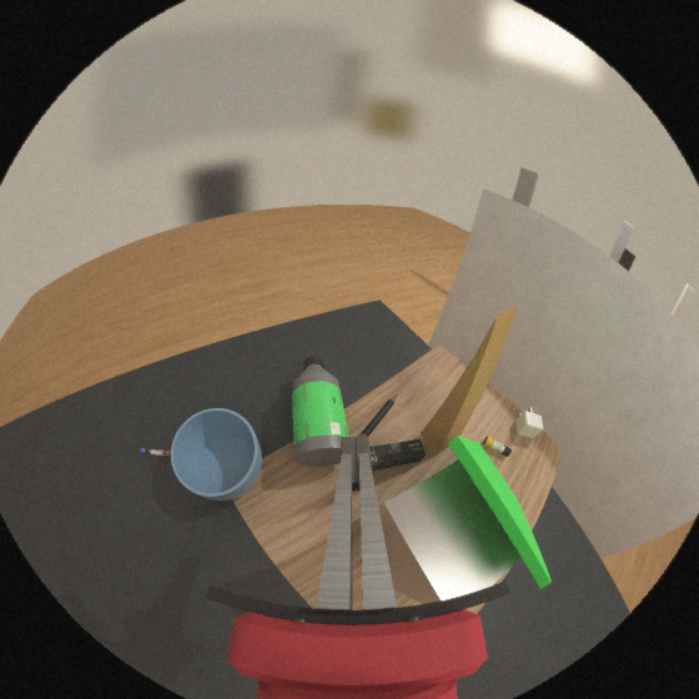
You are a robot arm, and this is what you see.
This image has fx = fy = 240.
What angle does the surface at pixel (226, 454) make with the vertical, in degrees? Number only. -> 90
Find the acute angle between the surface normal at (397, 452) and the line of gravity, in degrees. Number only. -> 0
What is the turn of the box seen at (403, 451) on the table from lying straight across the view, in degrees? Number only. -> 9
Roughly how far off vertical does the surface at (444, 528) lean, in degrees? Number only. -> 90
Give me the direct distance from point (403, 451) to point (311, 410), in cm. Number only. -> 13
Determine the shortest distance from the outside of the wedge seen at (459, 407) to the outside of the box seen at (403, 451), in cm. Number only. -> 2
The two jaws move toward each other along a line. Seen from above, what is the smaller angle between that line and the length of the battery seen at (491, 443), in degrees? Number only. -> 34
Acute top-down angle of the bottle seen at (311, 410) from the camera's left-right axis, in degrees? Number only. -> 80
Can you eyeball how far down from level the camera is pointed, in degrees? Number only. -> 44
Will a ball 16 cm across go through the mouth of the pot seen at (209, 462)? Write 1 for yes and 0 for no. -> 0
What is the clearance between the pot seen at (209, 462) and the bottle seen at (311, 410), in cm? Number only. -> 4
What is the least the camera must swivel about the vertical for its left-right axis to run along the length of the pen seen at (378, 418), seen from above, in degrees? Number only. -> 53
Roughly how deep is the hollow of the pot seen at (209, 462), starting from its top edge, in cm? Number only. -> 5
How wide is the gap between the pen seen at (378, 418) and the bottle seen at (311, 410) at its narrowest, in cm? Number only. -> 2
